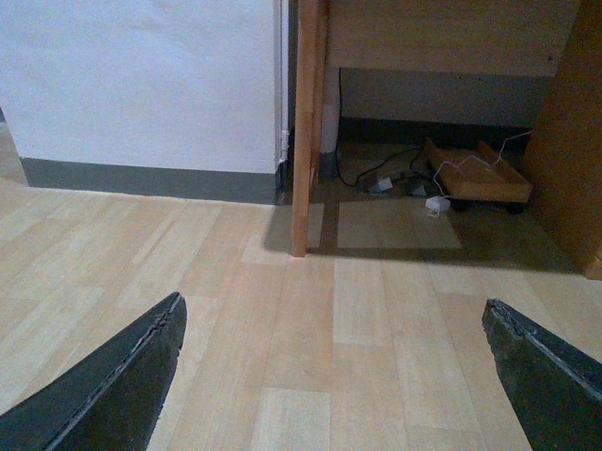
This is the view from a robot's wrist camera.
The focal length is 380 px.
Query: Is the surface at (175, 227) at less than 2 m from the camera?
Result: Yes.
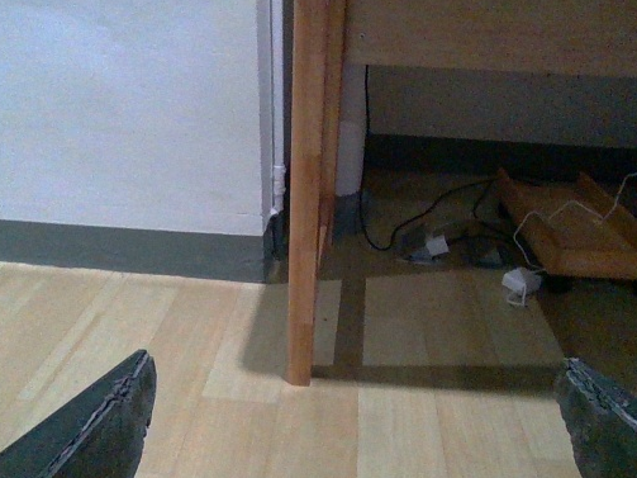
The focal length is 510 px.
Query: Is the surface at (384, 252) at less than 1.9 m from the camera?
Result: Yes.
